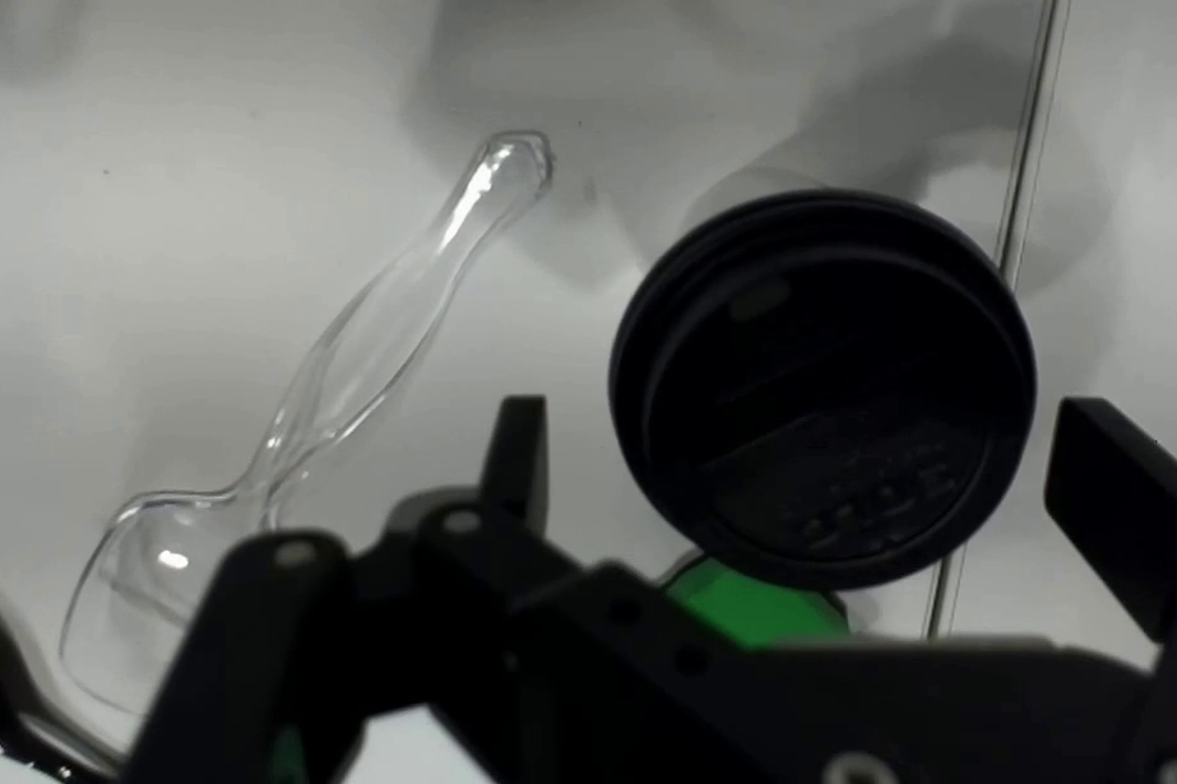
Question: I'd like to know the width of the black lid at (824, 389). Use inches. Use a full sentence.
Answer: The true width of the black lid at (824, 389) is 3in.

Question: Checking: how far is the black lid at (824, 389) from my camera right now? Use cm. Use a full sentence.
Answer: The range from the camera to the black lid at (824, 389) is 16cm.

